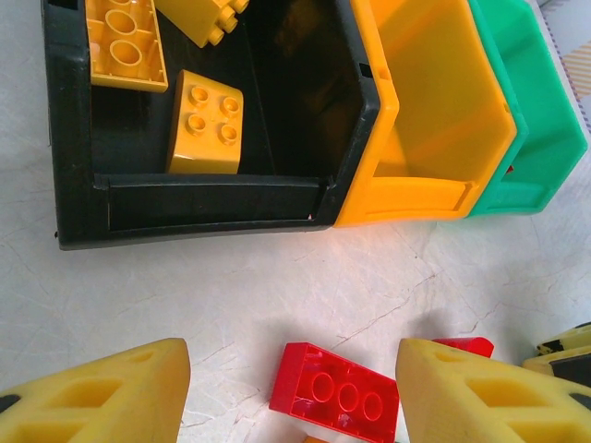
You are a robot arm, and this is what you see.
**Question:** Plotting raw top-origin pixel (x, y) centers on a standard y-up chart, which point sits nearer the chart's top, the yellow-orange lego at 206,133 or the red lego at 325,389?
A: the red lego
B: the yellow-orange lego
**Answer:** A

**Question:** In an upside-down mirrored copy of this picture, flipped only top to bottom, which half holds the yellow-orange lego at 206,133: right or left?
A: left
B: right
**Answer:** A

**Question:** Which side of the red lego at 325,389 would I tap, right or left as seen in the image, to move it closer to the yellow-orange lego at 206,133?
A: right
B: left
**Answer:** A

